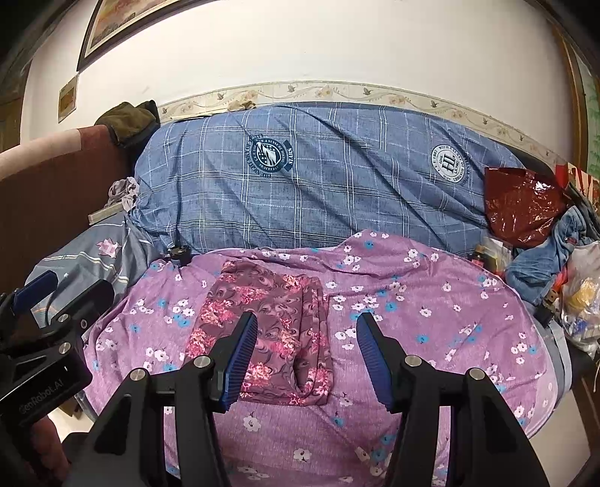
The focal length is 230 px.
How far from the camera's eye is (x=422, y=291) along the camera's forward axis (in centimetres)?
45.6

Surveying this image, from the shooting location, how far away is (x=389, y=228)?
58.7 cm

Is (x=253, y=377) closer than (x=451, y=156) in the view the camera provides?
Yes

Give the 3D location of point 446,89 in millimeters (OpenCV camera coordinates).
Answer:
(598, -693, 632)

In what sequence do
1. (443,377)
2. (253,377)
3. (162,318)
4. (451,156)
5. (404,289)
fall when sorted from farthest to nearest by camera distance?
(451,156), (404,289), (162,318), (253,377), (443,377)

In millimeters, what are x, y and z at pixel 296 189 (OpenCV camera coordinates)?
(-20, -176, 601)

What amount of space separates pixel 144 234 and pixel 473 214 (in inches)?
39.67

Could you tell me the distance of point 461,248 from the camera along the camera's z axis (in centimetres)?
58.2

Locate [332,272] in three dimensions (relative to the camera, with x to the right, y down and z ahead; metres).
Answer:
(0.068, 0.041, 0.540)

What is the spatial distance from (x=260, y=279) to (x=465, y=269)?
50.2cm

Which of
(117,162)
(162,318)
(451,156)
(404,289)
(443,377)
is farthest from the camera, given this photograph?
(117,162)

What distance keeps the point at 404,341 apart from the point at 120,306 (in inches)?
23.28

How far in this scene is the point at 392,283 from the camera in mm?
480

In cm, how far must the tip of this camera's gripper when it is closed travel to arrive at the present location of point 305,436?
21.7

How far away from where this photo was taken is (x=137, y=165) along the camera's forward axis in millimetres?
649

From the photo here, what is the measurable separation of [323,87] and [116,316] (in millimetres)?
961

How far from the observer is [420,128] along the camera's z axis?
21.70 inches

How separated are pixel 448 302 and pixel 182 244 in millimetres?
724

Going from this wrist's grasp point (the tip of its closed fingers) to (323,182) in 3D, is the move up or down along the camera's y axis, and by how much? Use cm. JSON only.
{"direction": "up", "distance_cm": 22.8}

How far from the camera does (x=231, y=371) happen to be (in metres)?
0.074

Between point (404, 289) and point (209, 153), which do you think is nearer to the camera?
point (404, 289)

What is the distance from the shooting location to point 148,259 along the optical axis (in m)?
0.549

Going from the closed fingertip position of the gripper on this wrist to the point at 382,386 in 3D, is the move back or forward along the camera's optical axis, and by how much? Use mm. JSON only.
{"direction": "back", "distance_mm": 57}

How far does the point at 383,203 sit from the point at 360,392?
470 mm

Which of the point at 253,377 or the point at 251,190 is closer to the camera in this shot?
the point at 253,377

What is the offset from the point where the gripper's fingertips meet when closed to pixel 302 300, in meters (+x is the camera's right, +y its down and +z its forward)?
(-0.002, 0.047, 0.290)

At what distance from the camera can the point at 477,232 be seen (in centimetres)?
56.5
